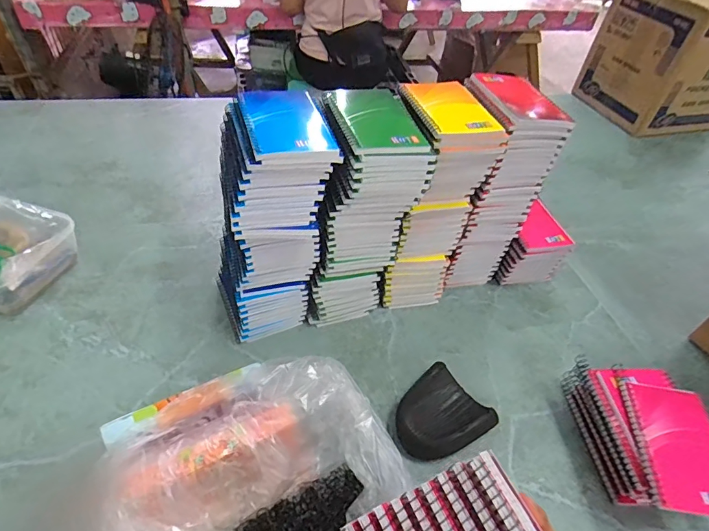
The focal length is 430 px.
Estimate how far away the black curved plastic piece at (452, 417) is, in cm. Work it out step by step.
Edge pixels: (467, 393), (409, 456)
True size ≈ 10.4 cm
Size in pixels = sqrt((467 - 409)^2 + (456 - 393)^2) = 86 px
Depth = focal length * true size / size in pixels = 430 * 10.4 / 86 = 52.0 cm
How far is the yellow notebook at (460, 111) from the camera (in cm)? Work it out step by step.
Edge pixels: (400, 84), (505, 144)
True size ≈ 14.5 cm
Size in pixels = sqrt((505 - 400)^2 + (144 - 84)^2) = 121 px
Depth = focal length * true size / size in pixels = 430 * 14.5 / 121 = 51.5 cm
